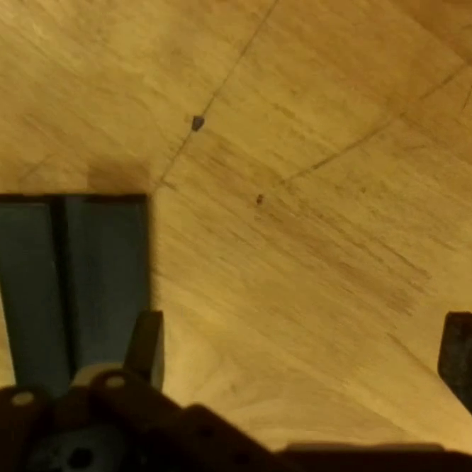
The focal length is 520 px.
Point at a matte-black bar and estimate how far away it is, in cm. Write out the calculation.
Pixel: (20, 215)
Edge pixels: (1, 300), (61, 290)
Size in pixels = √((61 - 1)² + (300 - 290)²) = 61 px
Actual size ≈ 2.7 cm
Depth = focal length · actual size / size in pixels = 520 · 2.7 / 61 = 23.0 cm
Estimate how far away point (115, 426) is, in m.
0.107
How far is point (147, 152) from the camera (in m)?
0.217
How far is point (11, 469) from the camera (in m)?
0.086
